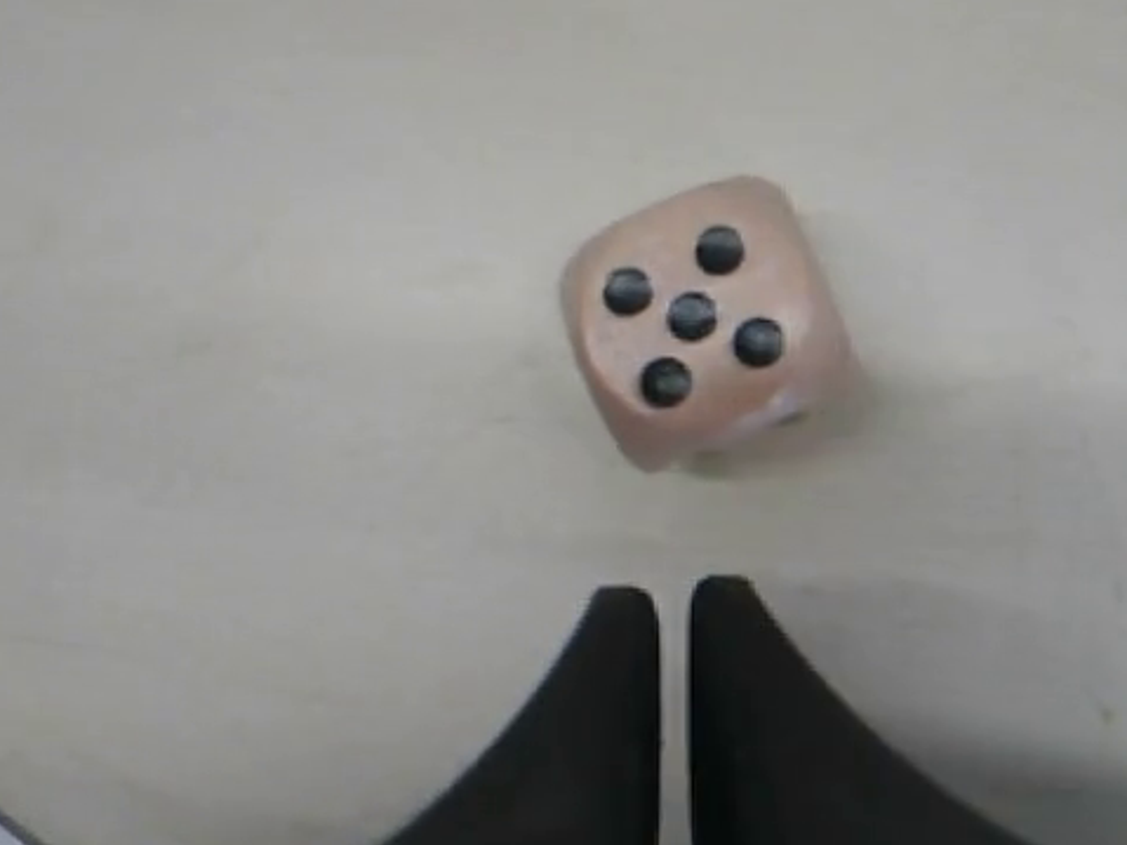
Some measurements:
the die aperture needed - 2.9 cm
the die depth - 13.0 cm
